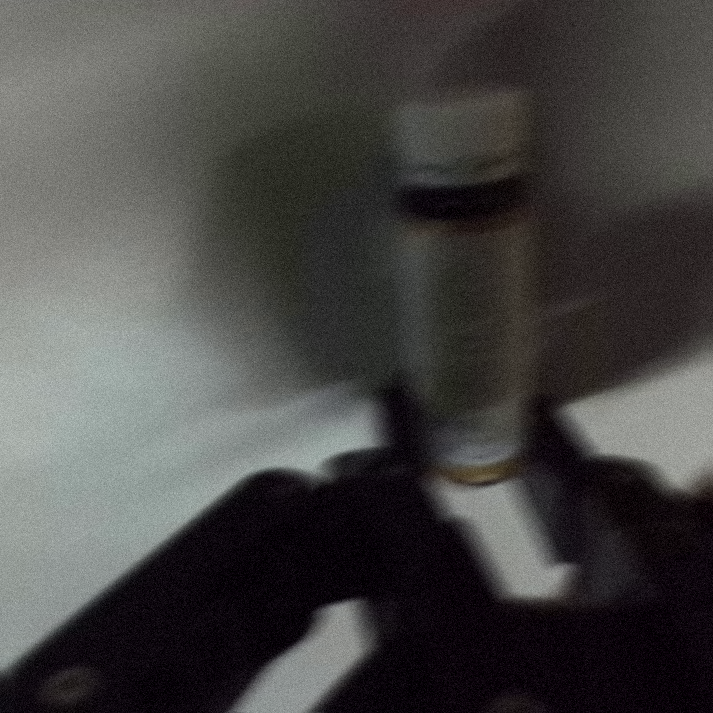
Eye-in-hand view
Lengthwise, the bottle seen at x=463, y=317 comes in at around 0.08 m.
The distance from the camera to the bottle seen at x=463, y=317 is 0.14 m.
